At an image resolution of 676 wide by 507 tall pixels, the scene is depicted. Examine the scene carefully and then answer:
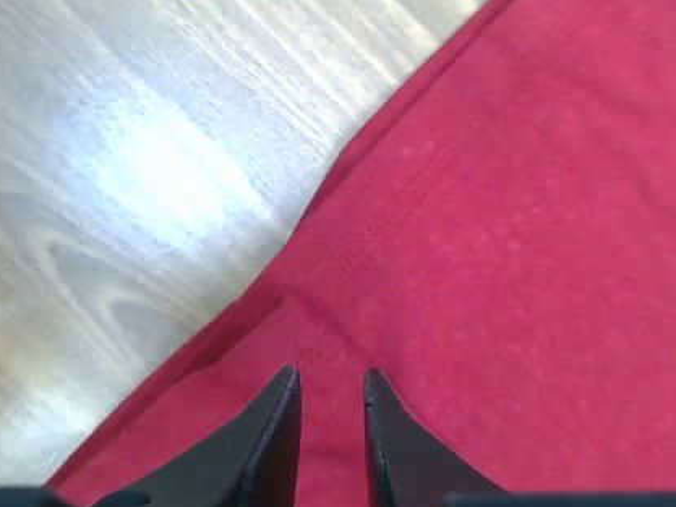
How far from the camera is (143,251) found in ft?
0.700

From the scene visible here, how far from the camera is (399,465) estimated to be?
8.7 centimetres

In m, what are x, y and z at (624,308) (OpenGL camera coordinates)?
(0.111, -0.021, -0.241)

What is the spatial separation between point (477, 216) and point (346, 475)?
0.105m

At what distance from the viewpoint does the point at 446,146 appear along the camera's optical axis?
230 millimetres

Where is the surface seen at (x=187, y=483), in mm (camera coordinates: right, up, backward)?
(-20, -30, -80)

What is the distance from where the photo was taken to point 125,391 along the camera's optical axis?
21.1 centimetres

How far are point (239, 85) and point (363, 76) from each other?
0.043m

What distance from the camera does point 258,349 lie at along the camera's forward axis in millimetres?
217

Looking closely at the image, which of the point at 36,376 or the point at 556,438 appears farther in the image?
the point at 556,438

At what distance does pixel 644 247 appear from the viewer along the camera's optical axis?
243 mm

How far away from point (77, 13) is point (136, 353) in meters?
0.112

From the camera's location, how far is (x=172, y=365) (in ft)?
0.699

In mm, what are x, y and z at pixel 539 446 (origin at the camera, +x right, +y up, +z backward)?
(77, -73, -234)

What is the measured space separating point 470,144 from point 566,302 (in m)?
0.069

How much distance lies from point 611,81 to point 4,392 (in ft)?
0.794

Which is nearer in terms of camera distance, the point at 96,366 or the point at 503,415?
the point at 96,366

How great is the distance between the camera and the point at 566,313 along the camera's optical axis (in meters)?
0.237

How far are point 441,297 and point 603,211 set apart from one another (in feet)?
0.236

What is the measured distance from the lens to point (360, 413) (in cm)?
22.1
